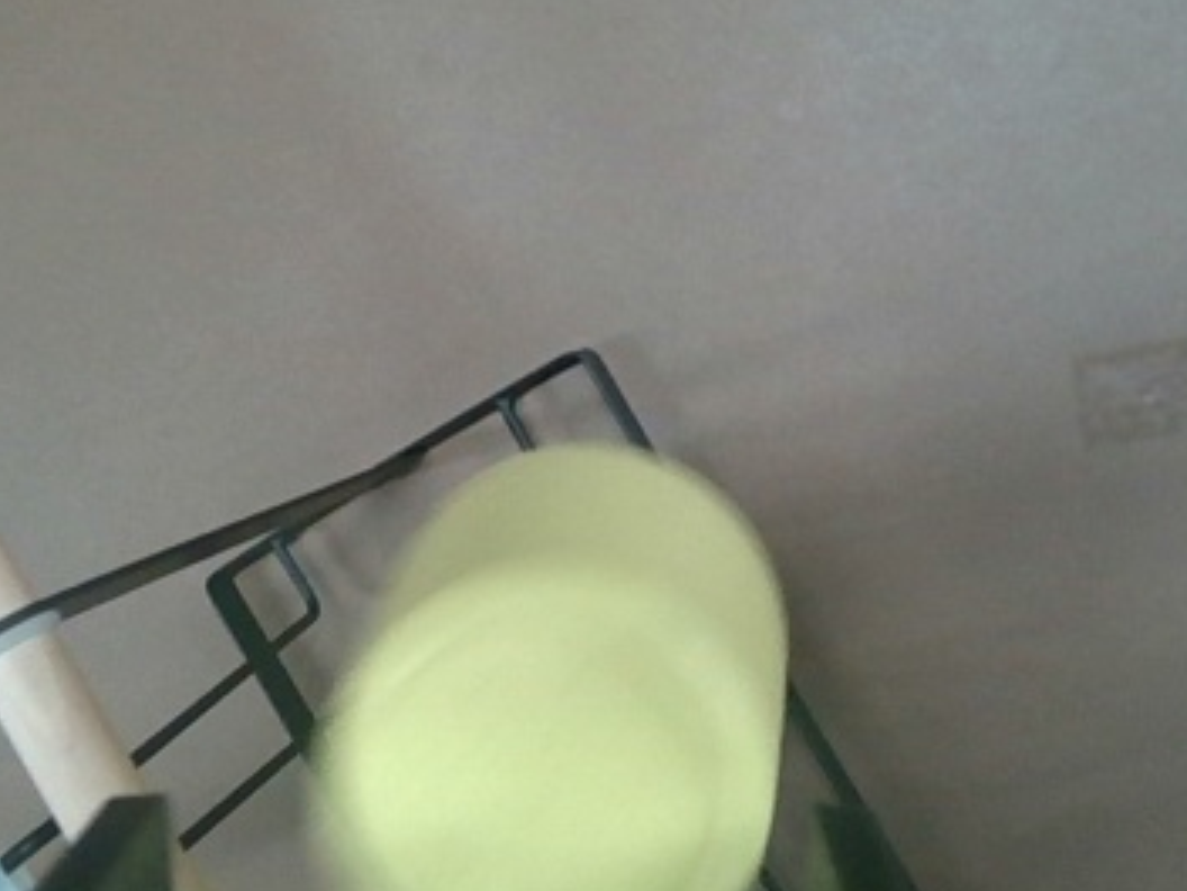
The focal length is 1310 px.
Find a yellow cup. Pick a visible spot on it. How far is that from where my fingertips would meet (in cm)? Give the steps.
Where the fingertips would meet: pixel (499, 852), depth ~ 16.4 cm
Yellow cup: pixel (551, 734), depth ~ 18.5 cm
Ahead = object depth - fingertip depth = 18.5 - 16.4 = 2.1 cm
Right of the fingertips ~ 0.6 cm
Down from the fingertips ~ -0.9 cm
Total distance = sqrt(ahead**2 + right**2 + down**2) = sqrt(2.1**2 + 0.6**2 + (-0.9)**2) = 2.4 cm
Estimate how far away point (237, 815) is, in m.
0.39
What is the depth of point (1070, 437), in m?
0.32
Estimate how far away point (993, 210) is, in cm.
32.3
